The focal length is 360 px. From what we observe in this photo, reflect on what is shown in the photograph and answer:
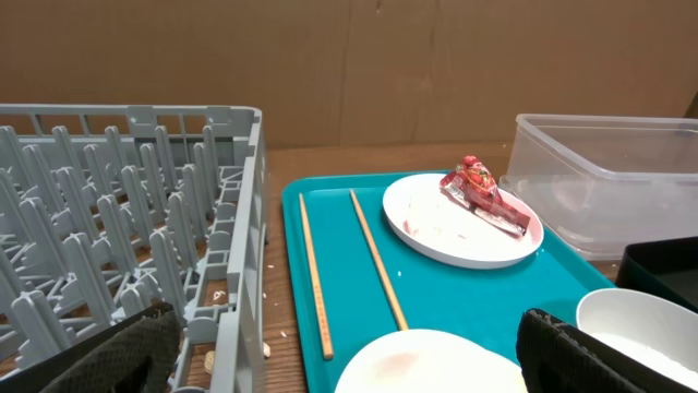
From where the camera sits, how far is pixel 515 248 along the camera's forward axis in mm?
387

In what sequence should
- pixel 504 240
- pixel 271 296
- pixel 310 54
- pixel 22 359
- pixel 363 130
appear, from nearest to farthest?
pixel 22 359, pixel 271 296, pixel 504 240, pixel 310 54, pixel 363 130

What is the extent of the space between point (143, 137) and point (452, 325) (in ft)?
1.402

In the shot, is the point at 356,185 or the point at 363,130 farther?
the point at 363,130

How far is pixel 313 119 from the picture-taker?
0.602 metres

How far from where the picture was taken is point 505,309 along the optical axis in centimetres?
32.2

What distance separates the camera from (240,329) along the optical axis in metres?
0.176

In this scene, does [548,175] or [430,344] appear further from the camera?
[548,175]

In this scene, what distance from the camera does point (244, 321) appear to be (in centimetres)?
18.9

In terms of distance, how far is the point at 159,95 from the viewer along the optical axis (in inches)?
20.79

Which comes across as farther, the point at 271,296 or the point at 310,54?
the point at 310,54

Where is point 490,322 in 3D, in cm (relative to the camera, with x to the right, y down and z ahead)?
(12.2, 10.9, 30.7)

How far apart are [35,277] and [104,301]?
0.289 ft

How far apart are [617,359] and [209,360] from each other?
0.257 metres

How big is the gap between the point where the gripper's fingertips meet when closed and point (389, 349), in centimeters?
15.1

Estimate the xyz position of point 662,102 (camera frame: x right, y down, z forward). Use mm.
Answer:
(684, -209, 768)

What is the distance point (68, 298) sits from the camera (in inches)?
10.93

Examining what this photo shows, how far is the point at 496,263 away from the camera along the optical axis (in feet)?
1.168

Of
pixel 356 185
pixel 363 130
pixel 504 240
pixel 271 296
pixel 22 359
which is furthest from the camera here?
pixel 363 130

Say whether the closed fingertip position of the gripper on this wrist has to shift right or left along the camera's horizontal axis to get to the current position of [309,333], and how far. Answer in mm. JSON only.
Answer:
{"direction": "left", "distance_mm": 32}

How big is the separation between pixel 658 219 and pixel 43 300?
0.562 metres

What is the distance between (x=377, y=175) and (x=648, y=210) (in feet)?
1.039

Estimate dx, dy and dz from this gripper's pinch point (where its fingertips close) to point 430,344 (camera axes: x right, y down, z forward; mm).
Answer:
(53, 62, 136)

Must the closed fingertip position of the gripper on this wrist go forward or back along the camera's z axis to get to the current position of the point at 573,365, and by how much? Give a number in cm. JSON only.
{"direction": "back", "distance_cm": 2.2}

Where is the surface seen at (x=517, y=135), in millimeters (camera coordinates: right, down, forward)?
(234, -86, 493)

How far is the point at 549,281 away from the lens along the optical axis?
358mm

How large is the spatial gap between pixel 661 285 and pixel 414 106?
435mm
